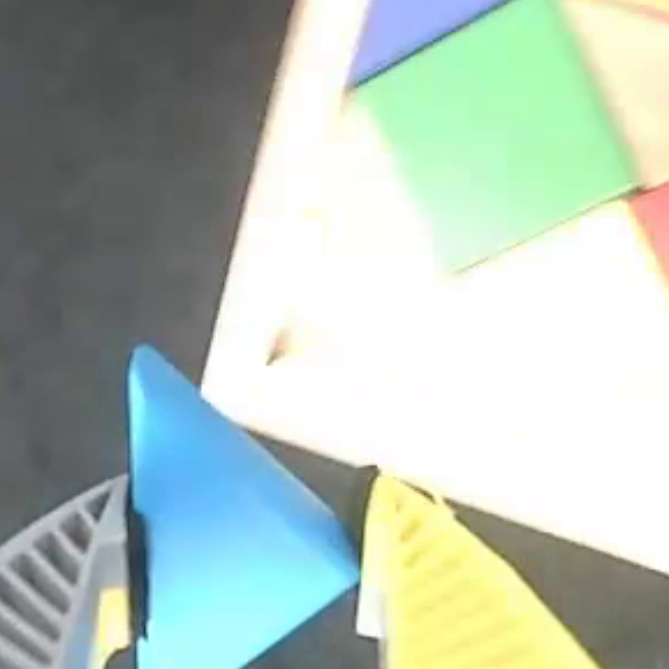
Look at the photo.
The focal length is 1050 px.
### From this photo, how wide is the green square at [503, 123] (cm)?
3.4 cm

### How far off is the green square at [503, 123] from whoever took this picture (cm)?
17.3 cm

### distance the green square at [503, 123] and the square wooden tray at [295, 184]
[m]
0.037 m

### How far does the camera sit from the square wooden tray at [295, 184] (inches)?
7.4 in

